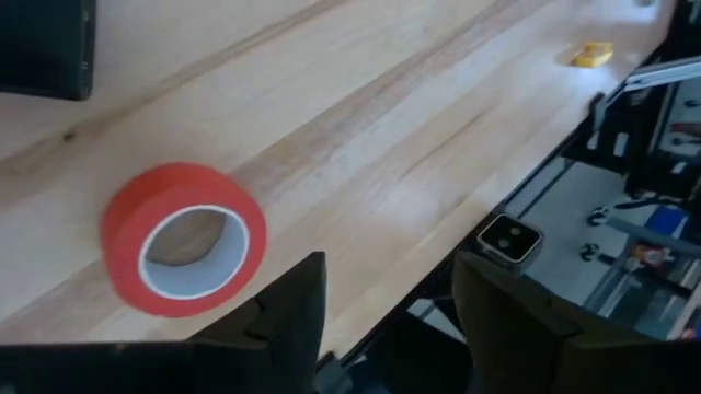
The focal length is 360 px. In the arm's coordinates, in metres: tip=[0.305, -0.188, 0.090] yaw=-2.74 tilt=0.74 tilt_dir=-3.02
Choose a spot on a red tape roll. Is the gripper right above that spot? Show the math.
Red tape roll: at (184, 238)
Where the gripper would land: (250, 169)
Error right in the picture ≈ -0.037 m
Error up in the picture ≈ -0.022 m
Picture right, in the arm's axes = (cos(yaw), sin(yaw)) = (cos(-2.74), sin(-2.74)) = (-0.920, -0.391)
Picture up, in the arm's axes = (-sin(yaw), cos(yaw)) = (0.391, -0.920)
Move = error right × picture right + error up × picture up = -0.037 × (-0.920, -0.391) + (-0.022) × (0.391, -0.920) = (0.025, 0.035) m
New position = tip + move = (0.305, -0.188) + (0.025, 0.035) = (0.330, -0.153) m
Length of the move = √(0.025² + 0.035²) = 0.043 m
Lined up (within 0.02 m)? 0.043 ≥ 0.02, so no
